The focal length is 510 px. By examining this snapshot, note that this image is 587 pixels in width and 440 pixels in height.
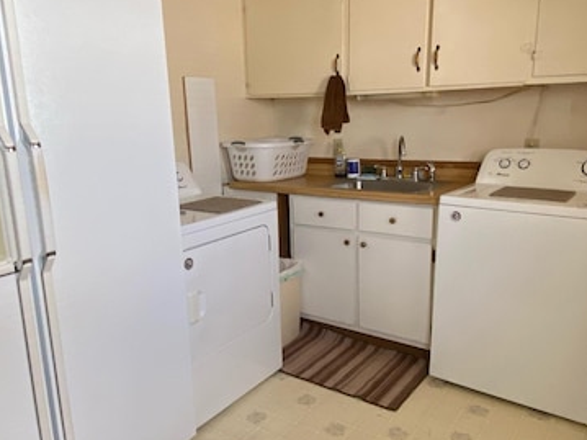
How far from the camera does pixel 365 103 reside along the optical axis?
126 inches

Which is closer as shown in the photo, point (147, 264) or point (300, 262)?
point (147, 264)

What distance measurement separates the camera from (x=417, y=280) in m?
2.59

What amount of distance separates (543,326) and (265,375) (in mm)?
1278

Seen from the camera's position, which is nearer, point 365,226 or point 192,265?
point 192,265

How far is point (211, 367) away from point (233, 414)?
0.91 feet

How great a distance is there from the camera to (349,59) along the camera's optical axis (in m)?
2.89

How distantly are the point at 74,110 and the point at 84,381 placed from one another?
0.81m

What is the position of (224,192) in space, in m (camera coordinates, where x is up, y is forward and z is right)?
(0.17, 3.20, -0.43)

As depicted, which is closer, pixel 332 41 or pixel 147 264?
pixel 147 264

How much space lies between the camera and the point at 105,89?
1.51m

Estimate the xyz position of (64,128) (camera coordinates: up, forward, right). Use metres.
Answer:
(0.26, 1.42, -0.64)

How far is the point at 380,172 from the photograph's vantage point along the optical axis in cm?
317

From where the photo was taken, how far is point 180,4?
2.85 metres

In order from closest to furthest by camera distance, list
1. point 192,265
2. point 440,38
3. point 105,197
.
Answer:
1. point 105,197
2. point 192,265
3. point 440,38

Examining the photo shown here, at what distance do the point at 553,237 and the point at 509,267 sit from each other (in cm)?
22

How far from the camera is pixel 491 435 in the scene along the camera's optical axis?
211cm

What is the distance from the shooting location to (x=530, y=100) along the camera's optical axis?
8.79 ft

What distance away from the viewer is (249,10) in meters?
3.21

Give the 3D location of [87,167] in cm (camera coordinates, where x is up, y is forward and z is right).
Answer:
(15, 148, -60)

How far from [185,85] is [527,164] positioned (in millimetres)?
1878

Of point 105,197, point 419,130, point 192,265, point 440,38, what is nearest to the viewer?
point 105,197

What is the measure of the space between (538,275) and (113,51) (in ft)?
5.92
